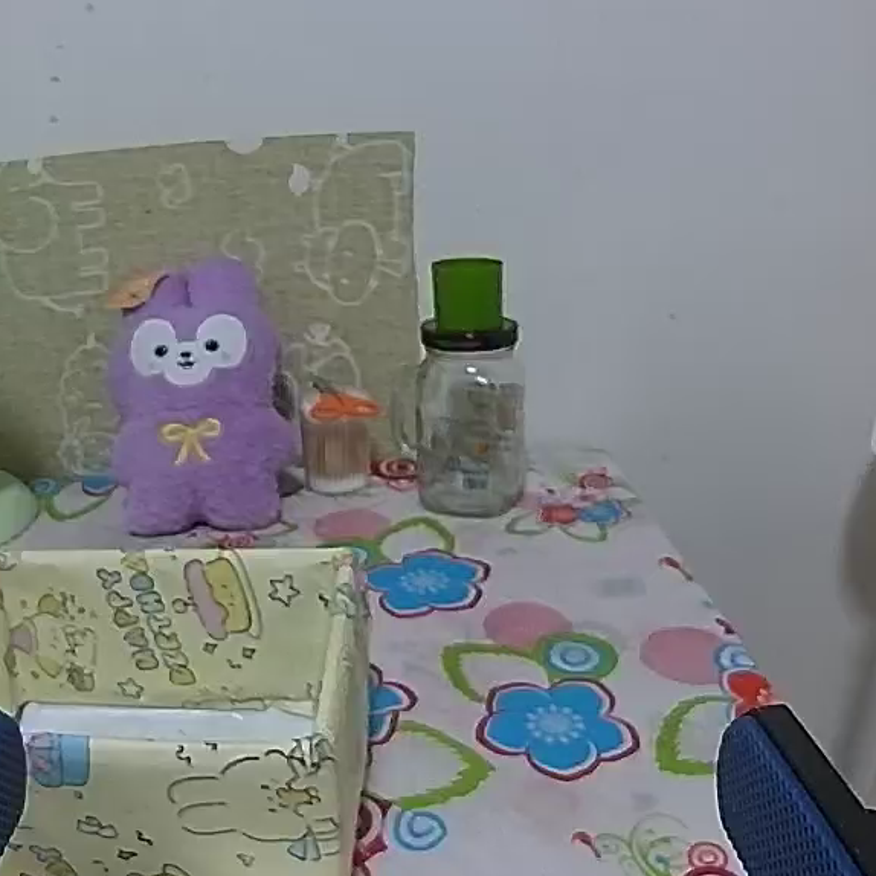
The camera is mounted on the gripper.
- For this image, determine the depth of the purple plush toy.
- Roughly 68.0 cm.
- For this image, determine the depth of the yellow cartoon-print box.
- Roughly 45.2 cm.
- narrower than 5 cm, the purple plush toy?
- No.
